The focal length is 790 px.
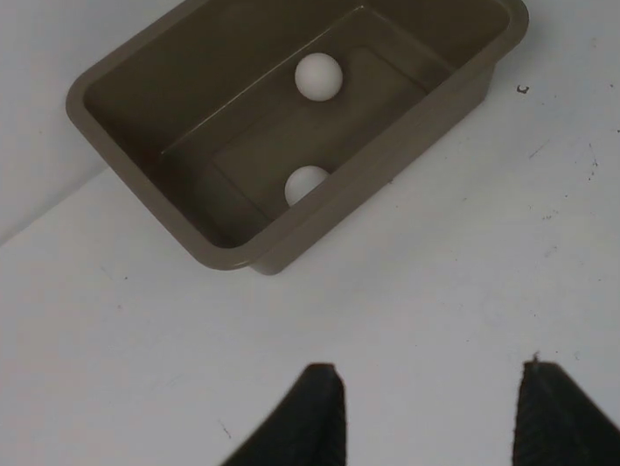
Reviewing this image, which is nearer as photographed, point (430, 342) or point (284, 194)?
point (430, 342)

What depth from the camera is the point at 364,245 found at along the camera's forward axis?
0.60 meters

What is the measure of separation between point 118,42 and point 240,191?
0.480 feet

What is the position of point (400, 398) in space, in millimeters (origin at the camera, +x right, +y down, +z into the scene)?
(62, 113, 537)

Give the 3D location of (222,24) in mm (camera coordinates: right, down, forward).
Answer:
(-70, -171, 658)

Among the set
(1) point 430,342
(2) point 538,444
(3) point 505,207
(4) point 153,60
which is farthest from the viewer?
(4) point 153,60

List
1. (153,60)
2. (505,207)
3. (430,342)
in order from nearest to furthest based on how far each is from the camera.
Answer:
(430,342), (505,207), (153,60)

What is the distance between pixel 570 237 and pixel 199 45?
0.33 m

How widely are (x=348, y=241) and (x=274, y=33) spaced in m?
0.21

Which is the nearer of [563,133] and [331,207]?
[331,207]

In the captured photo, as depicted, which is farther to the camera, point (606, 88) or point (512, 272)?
point (606, 88)

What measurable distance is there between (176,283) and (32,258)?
0.409 feet

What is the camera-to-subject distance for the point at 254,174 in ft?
2.16

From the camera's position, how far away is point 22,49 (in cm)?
58.7

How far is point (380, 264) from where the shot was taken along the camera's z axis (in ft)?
1.94

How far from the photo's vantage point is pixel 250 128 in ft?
2.25

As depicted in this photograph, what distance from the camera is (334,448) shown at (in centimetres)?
10.1

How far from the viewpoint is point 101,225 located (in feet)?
2.19

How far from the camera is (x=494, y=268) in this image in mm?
569

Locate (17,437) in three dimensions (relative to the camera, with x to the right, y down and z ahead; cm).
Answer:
(-20.2, 14.3, 58.9)

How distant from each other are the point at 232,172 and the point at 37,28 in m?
0.18

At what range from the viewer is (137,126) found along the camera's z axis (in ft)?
2.17

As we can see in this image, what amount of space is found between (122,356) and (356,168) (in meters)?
0.23
